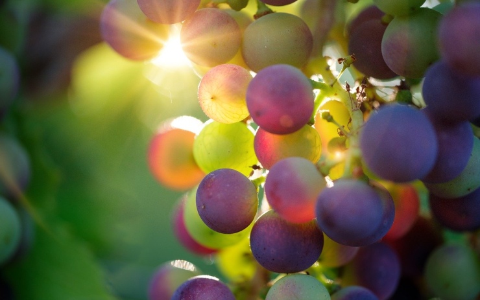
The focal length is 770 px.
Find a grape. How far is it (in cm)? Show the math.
Position in the image: (399, 143)
Endpoints: (371, 115), (427, 173)
Span in the image = sqrt((427 - 371)^2 + (173 - 115)^2) = 81 px
True span: about 1.4 cm
Depth = focal length * true span / span in the image = 770 * 1.4 / 81 = 13.3 cm
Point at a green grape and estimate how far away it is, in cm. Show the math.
Position in the image: (205, 230)
Endpoints: (183, 211), (233, 244)
Span in the image = sqrt((233 - 183)^2 + (244 - 211)^2) = 60 px
True span: about 1.4 cm
Depth = focal length * true span / span in the image = 770 * 1.4 / 60 = 18.0 cm
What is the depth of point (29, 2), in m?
0.235
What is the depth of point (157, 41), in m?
0.175
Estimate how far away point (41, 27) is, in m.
0.237
